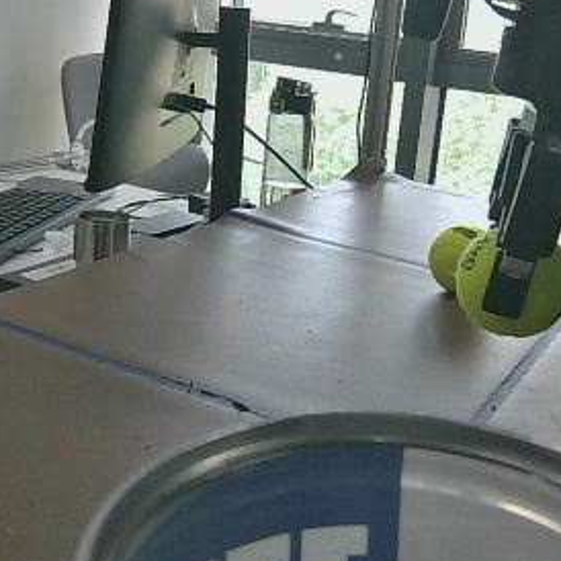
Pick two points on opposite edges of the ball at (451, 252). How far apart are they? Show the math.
Physical size: about 5.7 cm
Endpoints: (437, 281), (464, 226)
Apparent size = sqrt((464 - 437)^2 + (281 - 226)^2) = 61 px
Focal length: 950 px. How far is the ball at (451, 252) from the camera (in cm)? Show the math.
Depth = focal length * physical size / apparent size = 950 * 5.7 / 61 = 88.8 cm
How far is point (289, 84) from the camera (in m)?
1.373
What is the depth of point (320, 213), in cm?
115.3
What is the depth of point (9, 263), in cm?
117.9
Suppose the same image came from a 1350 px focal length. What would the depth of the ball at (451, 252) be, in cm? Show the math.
Depth = focal length * physical size / apparent size = 1350 * 5.7 / 61 = 126.1 cm
